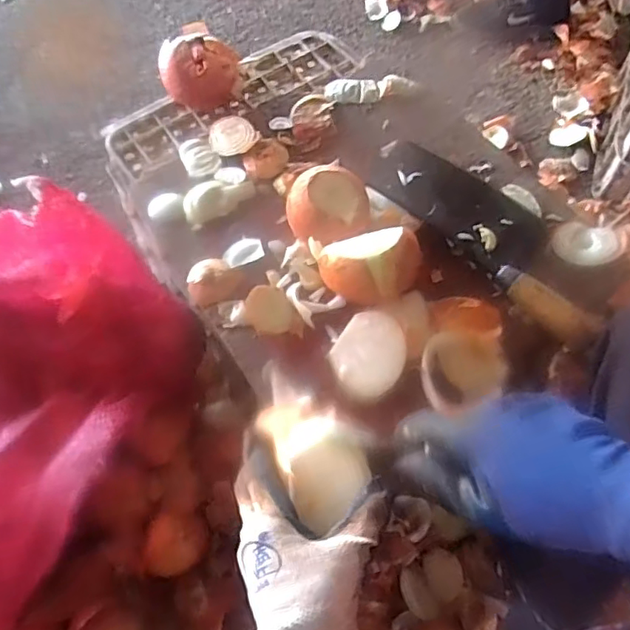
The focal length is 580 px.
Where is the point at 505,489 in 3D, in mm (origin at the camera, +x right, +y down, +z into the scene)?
(105, 97, 322)

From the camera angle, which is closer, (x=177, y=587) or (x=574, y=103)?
(x=177, y=587)

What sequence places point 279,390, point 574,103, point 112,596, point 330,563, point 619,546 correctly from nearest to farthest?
point 619,546, point 330,563, point 279,390, point 112,596, point 574,103

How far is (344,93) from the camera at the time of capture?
0.647 meters

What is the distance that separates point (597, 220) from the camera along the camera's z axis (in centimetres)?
87.2

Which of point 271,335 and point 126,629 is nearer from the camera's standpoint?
point 271,335

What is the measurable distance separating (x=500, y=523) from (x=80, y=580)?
479 mm

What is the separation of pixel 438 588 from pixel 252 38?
0.993 meters

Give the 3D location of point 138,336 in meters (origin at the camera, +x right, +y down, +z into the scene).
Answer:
(-0.195, 0.024, 0.644)

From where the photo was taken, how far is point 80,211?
0.583 meters

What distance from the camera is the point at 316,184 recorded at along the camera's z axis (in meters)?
0.518

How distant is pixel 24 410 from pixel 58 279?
14.2cm

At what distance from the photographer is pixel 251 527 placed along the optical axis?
1.219ft

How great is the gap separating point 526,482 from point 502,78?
2.891ft

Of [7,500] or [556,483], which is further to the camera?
[7,500]

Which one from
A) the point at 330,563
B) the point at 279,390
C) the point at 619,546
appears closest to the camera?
the point at 619,546

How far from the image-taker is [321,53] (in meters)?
0.703

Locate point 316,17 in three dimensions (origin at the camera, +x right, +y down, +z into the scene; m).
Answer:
(0.004, -0.571, 1.119)

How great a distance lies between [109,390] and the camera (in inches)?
25.16

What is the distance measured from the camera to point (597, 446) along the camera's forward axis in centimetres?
31.5

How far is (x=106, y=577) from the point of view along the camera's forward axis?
0.623 metres

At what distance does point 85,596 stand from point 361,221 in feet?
1.564

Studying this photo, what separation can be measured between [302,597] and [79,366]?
1.306 feet
